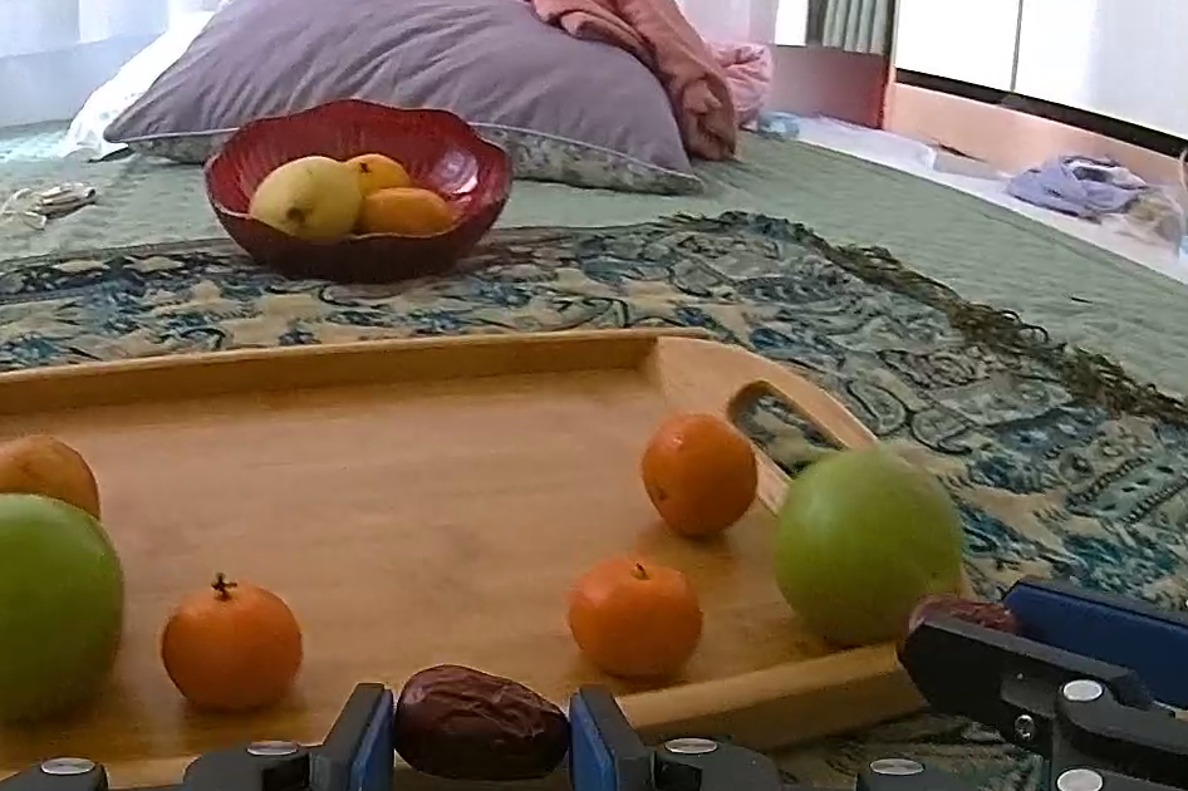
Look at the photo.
Please compare the wooden tray and the purple pillow and say which is nearer to the camera.
the wooden tray
Would you mind estimating how wide the orange at (697, 466) is? I need it in centimetres.
around 4.0 cm
Length of the straight line joining the orange at (697, 466) and the purple pillow at (579, 114)? I need it in centimetres.
around 74.9 cm
how far is it the wooden tray at (426, 495) to the red bowl at (440, 148)
I need it in centimetres.
around 43.7 cm
Which of these is closer to the viewer: the orange at (697, 466) or the red bowl?
the orange
